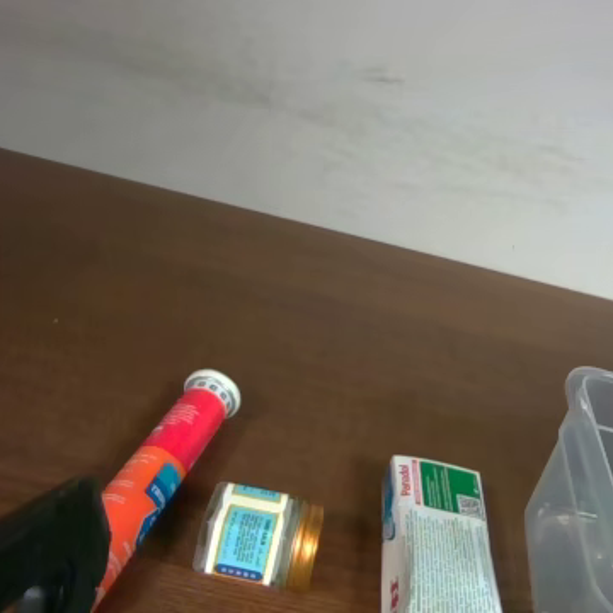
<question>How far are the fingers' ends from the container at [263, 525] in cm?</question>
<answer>About 16.4 cm straight-line.</answer>
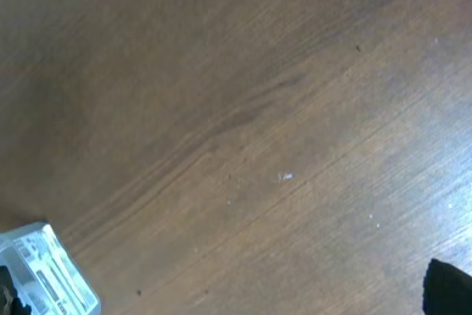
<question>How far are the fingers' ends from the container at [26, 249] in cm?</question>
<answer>About 29.5 cm straight-line.</answer>
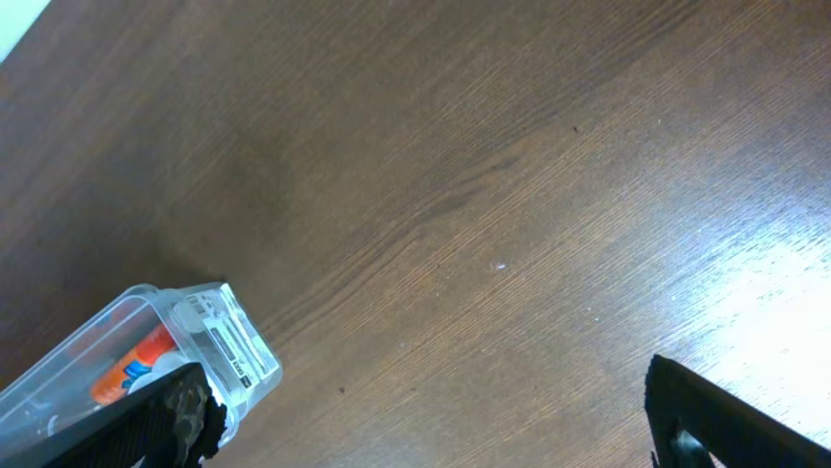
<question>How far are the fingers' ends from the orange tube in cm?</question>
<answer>About 38.9 cm straight-line.</answer>
